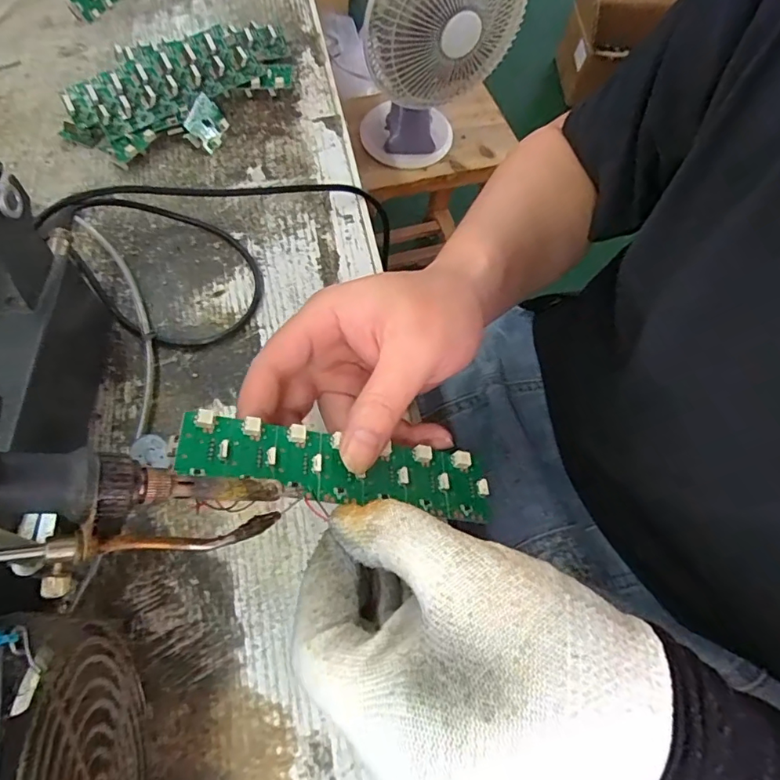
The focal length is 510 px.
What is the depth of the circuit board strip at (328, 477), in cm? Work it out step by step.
Edges: (176, 443), (488, 493)
True size ~ 13.7 cm
Size in pixels = sqrt((488 - 176)**2 + (493 - 443)**2) = 316 px
Distance from the camera = focal length * true size / size in pixels = 510 * 13.7 / 316 = 22.1 cm
